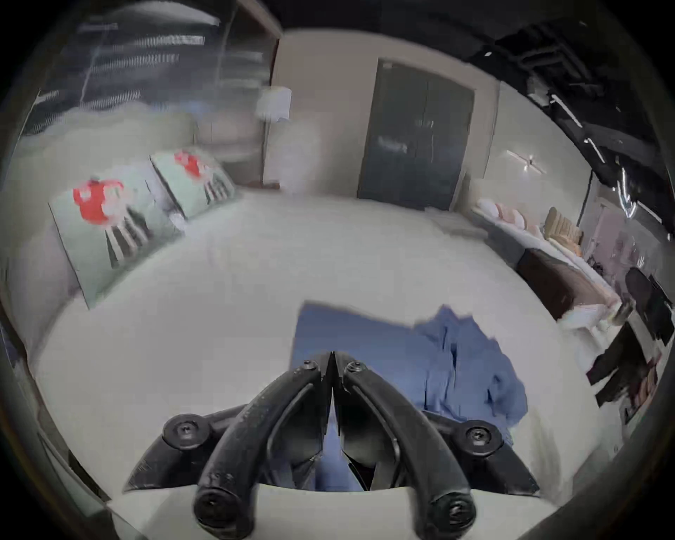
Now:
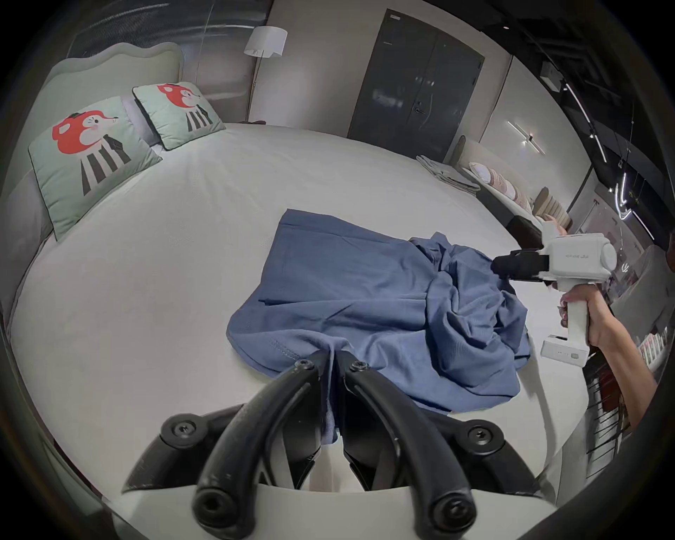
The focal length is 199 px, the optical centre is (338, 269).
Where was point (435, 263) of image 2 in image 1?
[438, 342]
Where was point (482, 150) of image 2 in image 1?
[487, 185]
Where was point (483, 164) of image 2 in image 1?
[490, 199]
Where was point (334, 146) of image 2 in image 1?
[345, 213]
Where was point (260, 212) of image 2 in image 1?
[282, 306]
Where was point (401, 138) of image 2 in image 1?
[409, 186]
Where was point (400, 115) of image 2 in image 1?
[406, 159]
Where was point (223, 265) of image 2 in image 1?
[254, 362]
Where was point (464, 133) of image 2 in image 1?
[468, 171]
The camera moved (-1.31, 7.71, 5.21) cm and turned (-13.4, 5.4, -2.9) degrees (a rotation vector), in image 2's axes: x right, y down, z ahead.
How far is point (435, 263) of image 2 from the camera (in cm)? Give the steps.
In image 1: (438, 342)
Lens distortion: too large to triangulate
Depth by eye ≈ 29.9 cm
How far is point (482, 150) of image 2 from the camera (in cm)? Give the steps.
In image 1: (487, 185)
Lens distortion: too large to triangulate
Depth by eye ≈ 202.5 cm
